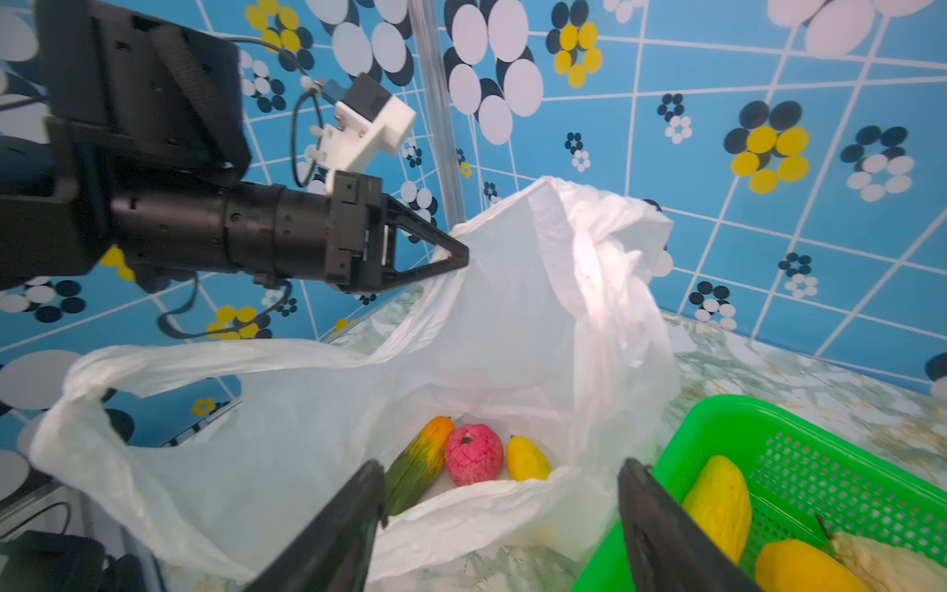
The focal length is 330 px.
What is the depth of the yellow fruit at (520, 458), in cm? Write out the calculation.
True size ≈ 4.6 cm
Opposite edges: (507, 459), (546, 457)
Size in the image = √((546 - 507)² + (459 - 457)²) = 39 px
Depth = focal length × true size / size in the image = 330 × 4.6 / 39 = 38.9 cm
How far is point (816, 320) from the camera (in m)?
0.510
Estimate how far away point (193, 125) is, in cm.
17.2
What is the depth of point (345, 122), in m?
0.238
